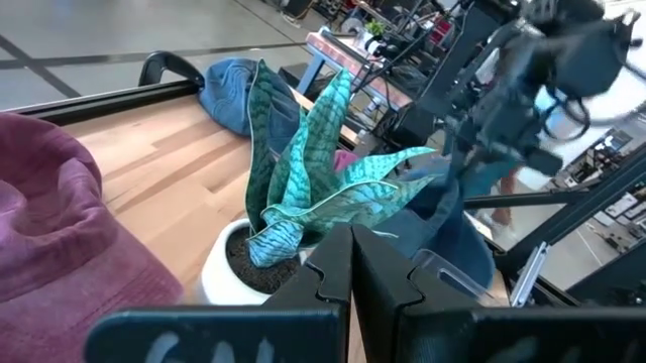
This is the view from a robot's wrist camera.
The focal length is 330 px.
Image-frame vertical shift to point the jaws at the maroon hat at column 79, row 271: down
the plant at column 304, row 197 left-right relation to gripper: left
left or right from the fingertips to the maroon hat at column 79, row 271: left
